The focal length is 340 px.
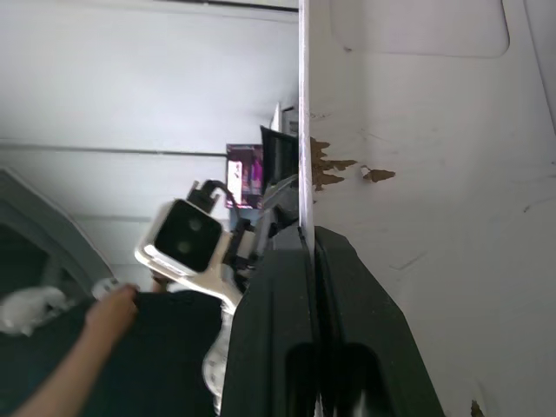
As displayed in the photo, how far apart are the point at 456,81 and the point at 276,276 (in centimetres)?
13.4

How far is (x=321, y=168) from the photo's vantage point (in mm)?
129

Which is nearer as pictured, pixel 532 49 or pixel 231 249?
pixel 532 49

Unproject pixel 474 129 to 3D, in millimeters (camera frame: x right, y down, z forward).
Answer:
(86, -33, 145)

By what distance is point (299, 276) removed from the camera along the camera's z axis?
7.3 centimetres

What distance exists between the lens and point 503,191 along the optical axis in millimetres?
138

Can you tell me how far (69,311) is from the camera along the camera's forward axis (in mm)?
959

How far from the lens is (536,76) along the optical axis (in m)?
0.161

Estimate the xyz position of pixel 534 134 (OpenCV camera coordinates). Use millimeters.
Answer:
(115, -33, 150)

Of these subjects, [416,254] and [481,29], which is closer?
[416,254]

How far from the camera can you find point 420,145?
0.448 feet

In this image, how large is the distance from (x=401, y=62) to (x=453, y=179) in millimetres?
58

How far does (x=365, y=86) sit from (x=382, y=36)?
3.1 centimetres

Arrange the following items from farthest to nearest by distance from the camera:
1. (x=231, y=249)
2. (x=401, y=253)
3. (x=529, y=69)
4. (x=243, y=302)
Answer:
(x=231, y=249), (x=529, y=69), (x=401, y=253), (x=243, y=302)

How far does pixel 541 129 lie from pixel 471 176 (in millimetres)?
49

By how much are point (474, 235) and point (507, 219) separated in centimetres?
1.9

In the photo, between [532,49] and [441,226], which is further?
[532,49]

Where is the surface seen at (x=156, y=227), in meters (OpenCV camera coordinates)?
(-0.073, 0.012, 0.216)

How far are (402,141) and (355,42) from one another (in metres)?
0.052

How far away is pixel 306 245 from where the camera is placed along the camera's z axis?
8.5 centimetres

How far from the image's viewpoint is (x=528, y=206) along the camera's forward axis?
0.452 ft

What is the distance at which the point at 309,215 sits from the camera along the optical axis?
9.4cm

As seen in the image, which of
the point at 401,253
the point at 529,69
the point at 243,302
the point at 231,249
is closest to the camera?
the point at 243,302
